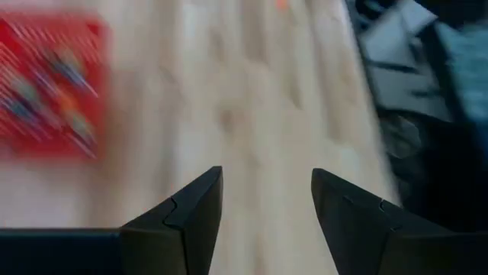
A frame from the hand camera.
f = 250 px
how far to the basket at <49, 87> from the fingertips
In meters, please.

0.286

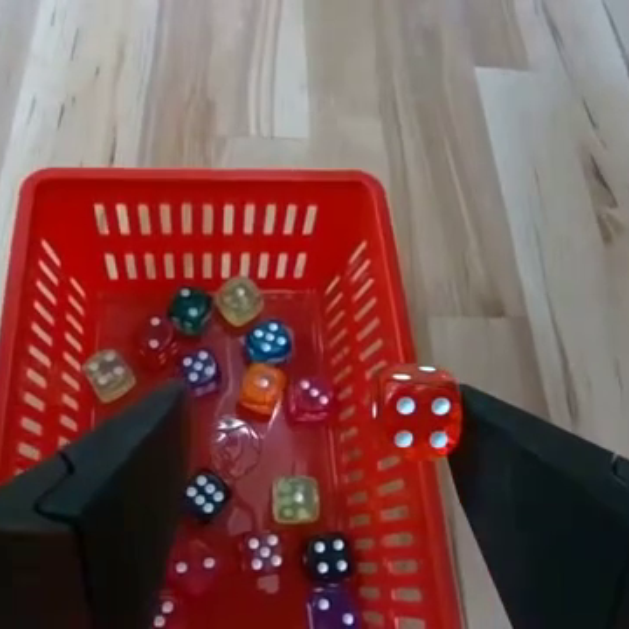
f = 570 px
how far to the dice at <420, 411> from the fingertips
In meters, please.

0.020

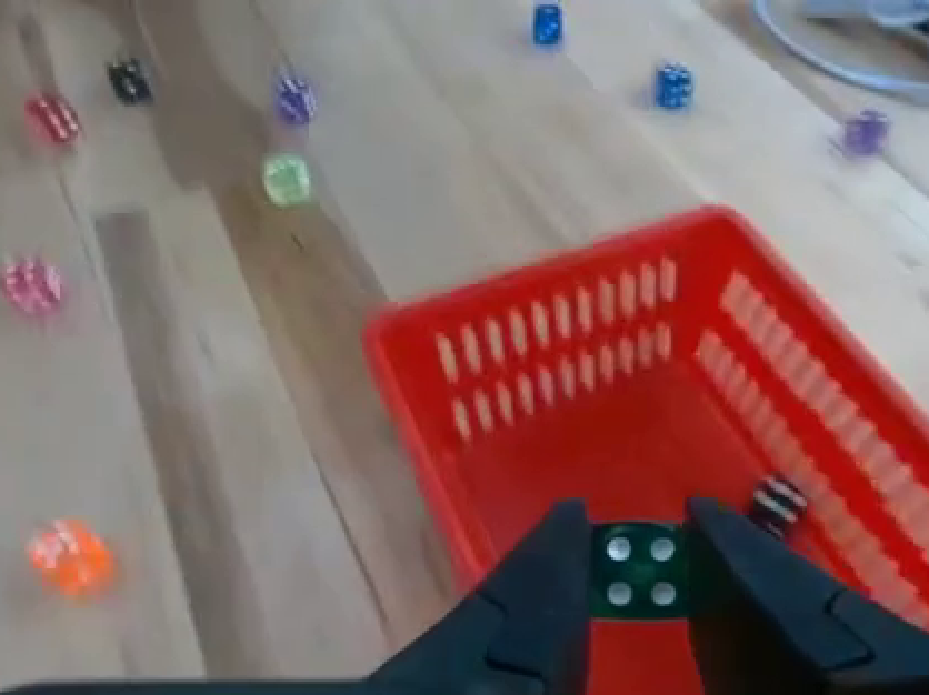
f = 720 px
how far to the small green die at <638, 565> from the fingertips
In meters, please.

0.012

